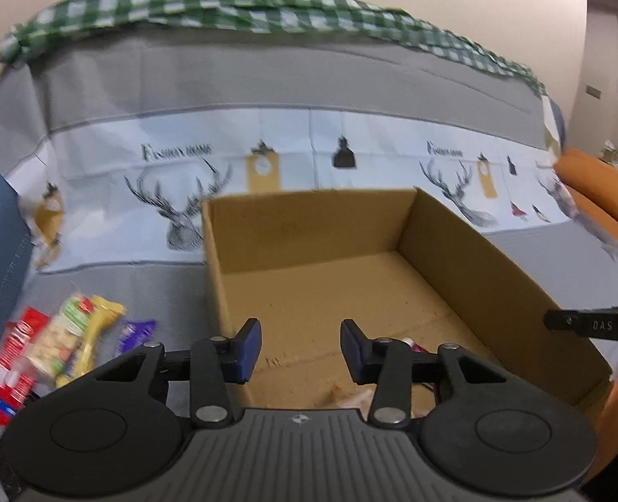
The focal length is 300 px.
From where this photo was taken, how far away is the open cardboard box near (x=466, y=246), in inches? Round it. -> 13 inches
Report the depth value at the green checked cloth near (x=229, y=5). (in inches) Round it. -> 15 inches
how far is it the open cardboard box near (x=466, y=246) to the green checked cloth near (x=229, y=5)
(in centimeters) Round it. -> 53 centimeters
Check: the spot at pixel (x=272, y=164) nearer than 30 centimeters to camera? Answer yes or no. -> no
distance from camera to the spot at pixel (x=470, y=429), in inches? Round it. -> 2 inches
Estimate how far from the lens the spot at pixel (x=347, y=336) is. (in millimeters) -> 122 millimeters
